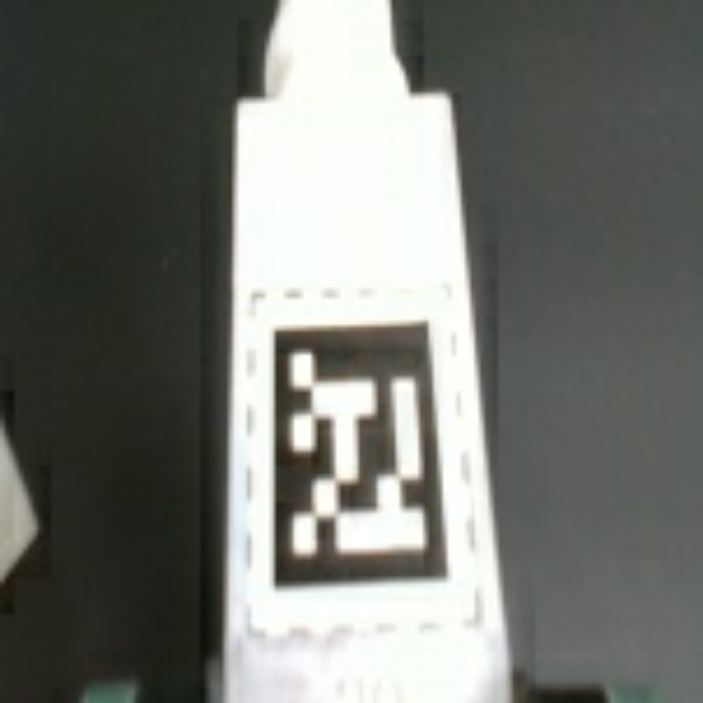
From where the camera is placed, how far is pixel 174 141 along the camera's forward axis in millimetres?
202

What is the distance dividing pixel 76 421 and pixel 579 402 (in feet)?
0.405

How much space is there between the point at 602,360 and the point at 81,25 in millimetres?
155

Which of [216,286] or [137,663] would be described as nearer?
[137,663]

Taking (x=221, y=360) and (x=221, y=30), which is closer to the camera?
(x=221, y=360)

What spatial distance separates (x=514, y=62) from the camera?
0.224 m

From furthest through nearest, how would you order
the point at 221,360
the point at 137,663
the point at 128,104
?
the point at 128,104 → the point at 221,360 → the point at 137,663

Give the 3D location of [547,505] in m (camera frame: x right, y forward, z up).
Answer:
(0.047, 0.178, -0.021)

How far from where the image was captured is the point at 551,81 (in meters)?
0.223

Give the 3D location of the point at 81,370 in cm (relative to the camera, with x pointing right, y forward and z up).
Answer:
(-6.6, 17.7, -0.3)

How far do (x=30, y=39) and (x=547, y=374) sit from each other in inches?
6.04

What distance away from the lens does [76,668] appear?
154mm

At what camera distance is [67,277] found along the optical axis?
18.5 cm

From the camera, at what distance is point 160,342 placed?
18.2 centimetres

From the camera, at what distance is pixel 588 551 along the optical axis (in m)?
0.175

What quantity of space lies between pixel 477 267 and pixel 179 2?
9.9 centimetres

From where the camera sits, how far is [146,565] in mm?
163
